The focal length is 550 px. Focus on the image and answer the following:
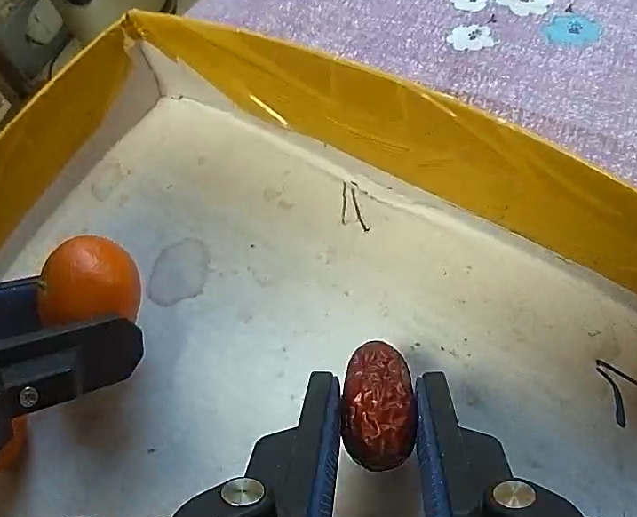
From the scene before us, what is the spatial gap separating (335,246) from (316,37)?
0.362 ft

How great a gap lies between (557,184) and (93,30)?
1868 mm

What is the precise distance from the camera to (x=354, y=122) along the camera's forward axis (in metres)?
0.153

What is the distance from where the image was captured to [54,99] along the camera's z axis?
177 mm

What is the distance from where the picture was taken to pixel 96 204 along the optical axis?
19.5 cm

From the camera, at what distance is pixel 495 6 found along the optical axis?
8.02 inches

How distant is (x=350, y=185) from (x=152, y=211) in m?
0.071

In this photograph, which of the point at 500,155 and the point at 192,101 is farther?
the point at 192,101

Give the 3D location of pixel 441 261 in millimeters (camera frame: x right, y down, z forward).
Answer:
(34, 1, 149)

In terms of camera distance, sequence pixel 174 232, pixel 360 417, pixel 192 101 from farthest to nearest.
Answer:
pixel 192 101 → pixel 174 232 → pixel 360 417

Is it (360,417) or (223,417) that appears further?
(223,417)

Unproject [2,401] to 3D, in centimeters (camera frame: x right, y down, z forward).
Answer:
(-6.8, 3.0, 10.0)

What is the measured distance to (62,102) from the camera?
0.593 ft

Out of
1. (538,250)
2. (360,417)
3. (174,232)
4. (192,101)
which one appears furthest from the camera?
(192,101)

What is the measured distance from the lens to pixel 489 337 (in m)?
0.136

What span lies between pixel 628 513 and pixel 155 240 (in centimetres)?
16.3

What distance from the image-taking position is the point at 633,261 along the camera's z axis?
0.375 ft

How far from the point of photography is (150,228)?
7.18 inches

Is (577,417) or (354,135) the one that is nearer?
(577,417)

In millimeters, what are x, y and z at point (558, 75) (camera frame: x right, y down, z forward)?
(86, -66, 176)

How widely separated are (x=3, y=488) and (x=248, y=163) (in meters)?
0.142

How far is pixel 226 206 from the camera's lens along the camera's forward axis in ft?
0.584

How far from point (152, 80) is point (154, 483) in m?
0.151
